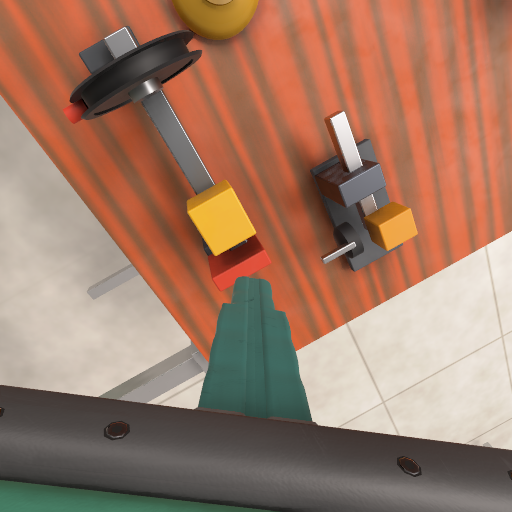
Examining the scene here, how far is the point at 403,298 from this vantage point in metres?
1.494

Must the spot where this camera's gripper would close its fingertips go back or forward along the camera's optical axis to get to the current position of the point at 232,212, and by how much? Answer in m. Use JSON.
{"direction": "forward", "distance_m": 0.092}

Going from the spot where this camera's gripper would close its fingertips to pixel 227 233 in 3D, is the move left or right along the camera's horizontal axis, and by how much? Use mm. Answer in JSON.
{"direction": "left", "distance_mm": 23}

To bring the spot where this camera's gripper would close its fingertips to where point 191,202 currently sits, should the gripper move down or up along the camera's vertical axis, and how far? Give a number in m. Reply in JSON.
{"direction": "up", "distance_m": 0.074}

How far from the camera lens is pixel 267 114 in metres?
0.385

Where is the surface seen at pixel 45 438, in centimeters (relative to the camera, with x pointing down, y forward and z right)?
(3.3, 6.0, -3.8)

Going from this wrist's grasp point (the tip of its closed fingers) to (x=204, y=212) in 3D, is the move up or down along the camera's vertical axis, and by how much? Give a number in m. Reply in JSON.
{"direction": "up", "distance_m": 0.063}

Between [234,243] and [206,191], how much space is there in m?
0.058

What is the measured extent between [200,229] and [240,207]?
1.60 inches

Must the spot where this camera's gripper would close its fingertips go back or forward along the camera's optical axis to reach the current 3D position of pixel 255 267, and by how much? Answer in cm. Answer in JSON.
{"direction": "forward", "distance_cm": 12.5}

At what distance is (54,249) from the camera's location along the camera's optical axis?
3.624 feet

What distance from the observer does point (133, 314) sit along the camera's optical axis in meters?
1.252

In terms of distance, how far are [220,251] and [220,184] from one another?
0.064 metres

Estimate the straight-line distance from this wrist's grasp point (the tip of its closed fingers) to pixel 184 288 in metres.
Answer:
0.258

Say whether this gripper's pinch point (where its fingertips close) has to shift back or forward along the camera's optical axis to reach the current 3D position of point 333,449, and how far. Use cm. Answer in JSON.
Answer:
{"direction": "back", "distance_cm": 13.8}

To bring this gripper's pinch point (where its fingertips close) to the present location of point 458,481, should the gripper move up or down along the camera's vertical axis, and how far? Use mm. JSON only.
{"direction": "down", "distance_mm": 20}

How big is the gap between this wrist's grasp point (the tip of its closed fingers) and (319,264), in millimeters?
285

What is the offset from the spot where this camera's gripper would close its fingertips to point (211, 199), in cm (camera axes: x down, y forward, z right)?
(-7.4, 8.4, -3.5)

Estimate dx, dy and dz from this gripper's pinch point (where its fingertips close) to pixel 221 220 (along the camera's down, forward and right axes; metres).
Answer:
(-0.056, 0.093, -0.028)

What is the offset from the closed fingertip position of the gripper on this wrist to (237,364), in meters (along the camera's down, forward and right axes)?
(0.011, -0.096, -0.003)
